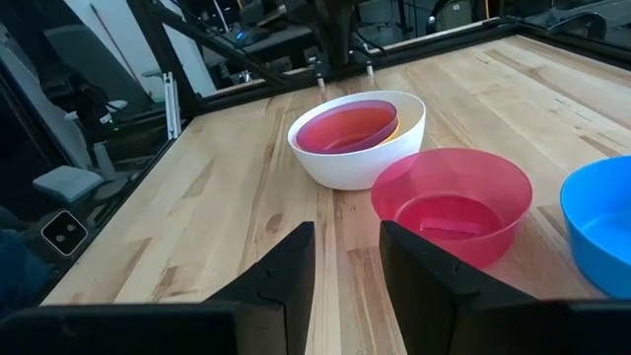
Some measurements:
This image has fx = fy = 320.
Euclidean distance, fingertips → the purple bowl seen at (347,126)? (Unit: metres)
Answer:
0.321
